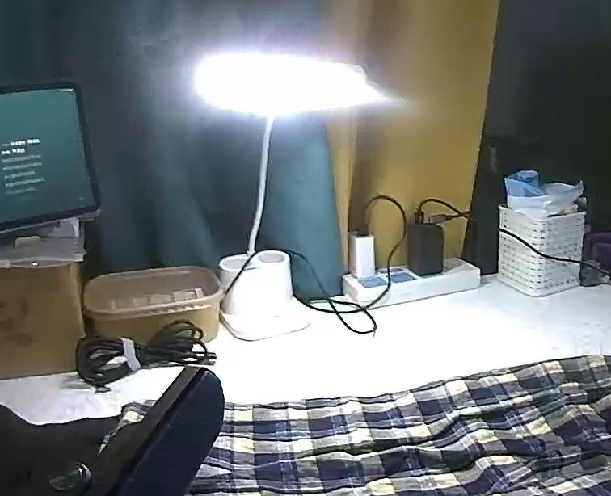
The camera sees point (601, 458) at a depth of 29.9 cm.
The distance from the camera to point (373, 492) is 31.6 cm.
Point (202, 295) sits 54.9 cm from the camera.
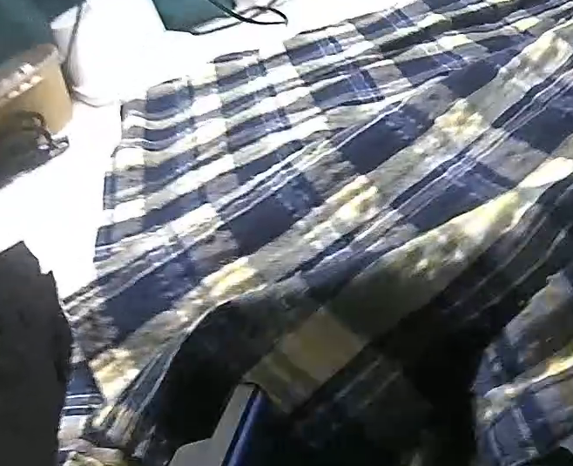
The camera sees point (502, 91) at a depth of 16.3 cm.
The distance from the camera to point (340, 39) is 31.6 cm.
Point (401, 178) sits 15.6 cm from the camera.
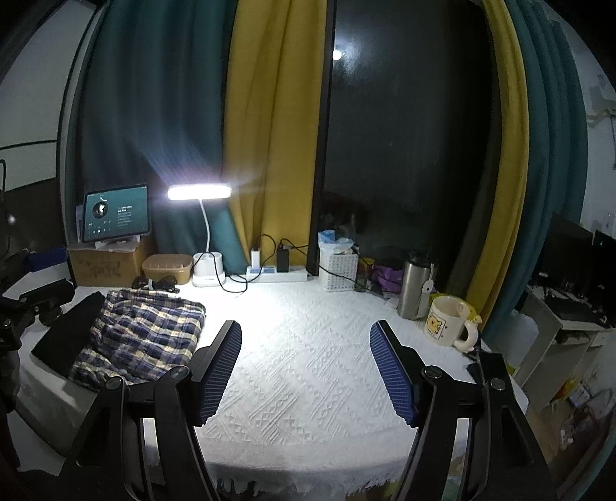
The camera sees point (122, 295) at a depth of 42.3 cm.
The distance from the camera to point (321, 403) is 34.1 cm.
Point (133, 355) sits 32.9 cm from the camera.
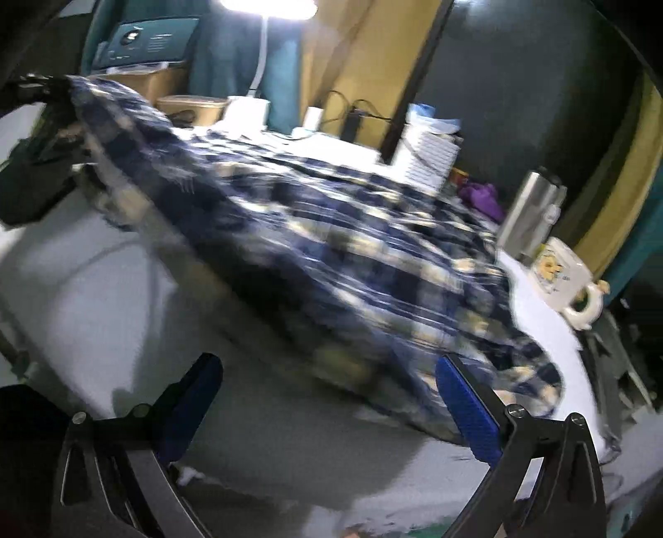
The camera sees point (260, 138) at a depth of 43.4 cm.
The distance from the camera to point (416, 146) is 41.9 cm.
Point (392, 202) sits 29.1 cm from the camera.
